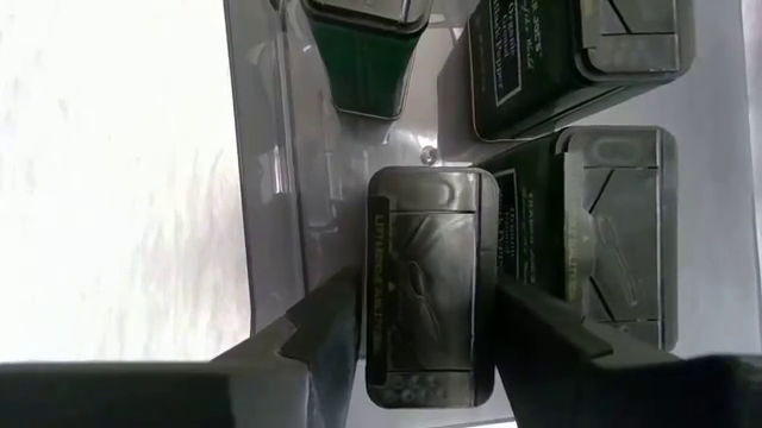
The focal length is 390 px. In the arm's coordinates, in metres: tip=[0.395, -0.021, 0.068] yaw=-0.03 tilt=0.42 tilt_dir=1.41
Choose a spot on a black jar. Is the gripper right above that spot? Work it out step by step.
Black jar: at (425, 285)
Where the gripper would land: (422, 281)
Offset right in the picture ≈ -0.001 m
Offset up in the picture ≈ 0.001 m
Picture right, in the arm's axes = (cos(yaw), sin(yaw)) = (cos(-0.03), sin(-0.03)) = (1.000, -0.030)
Picture up, in the arm's axes = (-sin(yaw), cos(yaw)) = (0.030, 1.000)
Move = offset right * picture right + offset up * picture up = -0.001 * (1.000, -0.030) + 0.001 * (0.030, 1.000) = (-0.001, 0.001) m
New position = tip + move = (0.395, -0.021) + (-0.001, 0.001) = (0.394, -0.020) m
Length of the move = sqrt((-0.001)^2 + 0.001^2) = 0.001 m
Lined up (within 0.02 m)? 0.001 < 0.02, so yes
